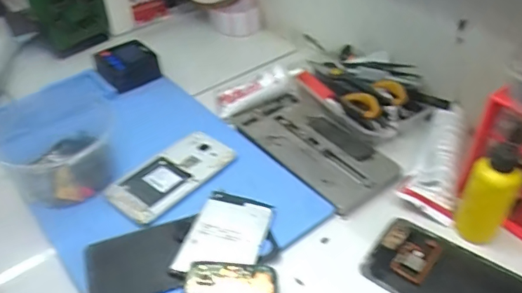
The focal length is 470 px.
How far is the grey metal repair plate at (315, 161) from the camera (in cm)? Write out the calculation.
Opposite edges: (264, 103), (375, 195)
Real size: about 15.6 cm
Size in pixels = sqrt((375 - 264)^2 + (195 - 103)^2) = 144 px
Depth = focal length * real size / size in pixels = 470 * 15.6 / 144 = 50.9 cm
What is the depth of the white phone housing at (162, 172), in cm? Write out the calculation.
Opposite edges: (120, 211), (222, 142)
Real size: about 12.4 cm
Size in pixels = sqrt((222 - 120)^2 + (211 - 142)^2) = 123 px
Depth = focal length * real size / size in pixels = 470 * 12.4 / 123 = 47.4 cm
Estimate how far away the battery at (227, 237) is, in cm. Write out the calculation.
Opposite edges: (169, 270), (273, 208)
Real size: about 10.7 cm
Size in pixels = sqrt((273 - 169)^2 + (270 - 208)^2) = 121 px
Depth = focal length * real size / size in pixels = 470 * 10.7 / 121 = 41.6 cm
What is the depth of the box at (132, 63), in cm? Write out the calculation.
Opposite edges: (100, 75), (156, 54)
Real size: about 7.8 cm
Size in pixels = sqrt((156 - 100)^2 + (75 - 54)^2) = 60 px
Depth = focal length * real size / size in pixels = 470 * 7.8 / 60 = 61.1 cm
